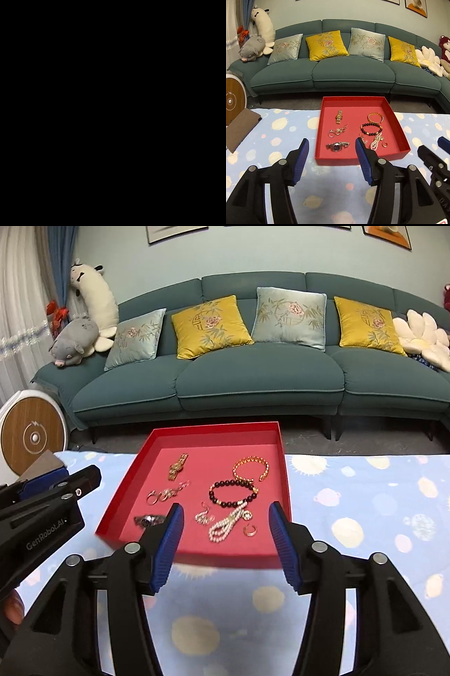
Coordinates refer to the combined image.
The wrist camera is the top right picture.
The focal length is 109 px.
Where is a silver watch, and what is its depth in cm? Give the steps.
Pixel: (337, 146)
Opposite edges: (327, 148), (349, 144)
Size in pixels = √((349 − 327)² + (148 − 144)²) = 22 px
Real size ≈ 5.9 cm
Distance = focal length × real size ÷ size in pixels = 109 × 5.9 ÷ 22 = 29.2 cm
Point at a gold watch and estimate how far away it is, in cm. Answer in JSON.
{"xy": [339, 116], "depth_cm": 36.4}
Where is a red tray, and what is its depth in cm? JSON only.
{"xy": [393, 118], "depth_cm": 31.2}
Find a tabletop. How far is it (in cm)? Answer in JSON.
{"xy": [283, 129], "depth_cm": 34.1}
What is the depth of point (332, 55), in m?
0.99
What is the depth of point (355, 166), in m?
0.24
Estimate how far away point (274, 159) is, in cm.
25.6
